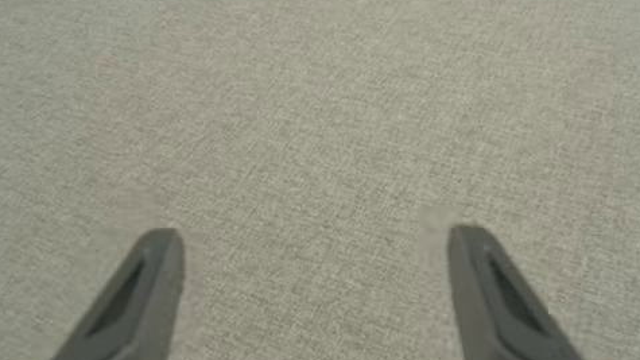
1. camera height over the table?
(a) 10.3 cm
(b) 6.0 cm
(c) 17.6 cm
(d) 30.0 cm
c
